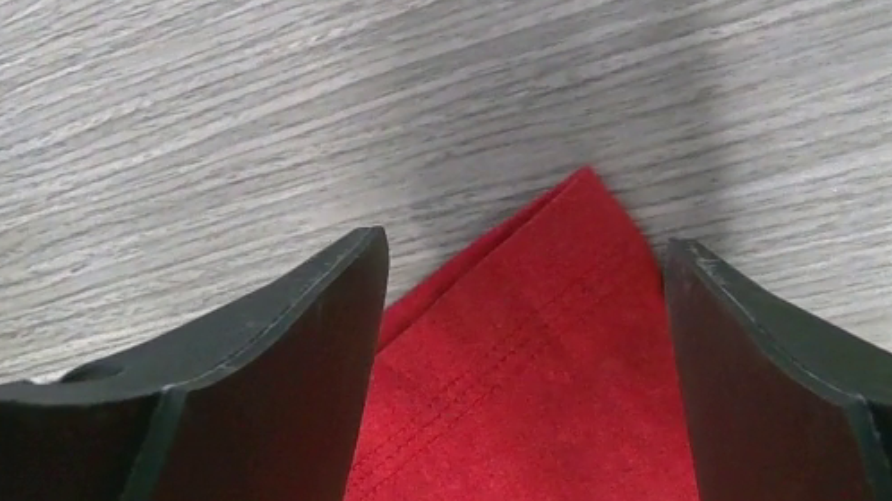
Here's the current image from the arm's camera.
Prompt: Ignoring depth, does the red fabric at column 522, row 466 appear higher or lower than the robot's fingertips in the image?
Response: lower

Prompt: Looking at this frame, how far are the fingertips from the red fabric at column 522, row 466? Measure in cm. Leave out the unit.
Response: 5.4

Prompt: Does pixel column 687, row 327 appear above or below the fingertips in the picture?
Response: below

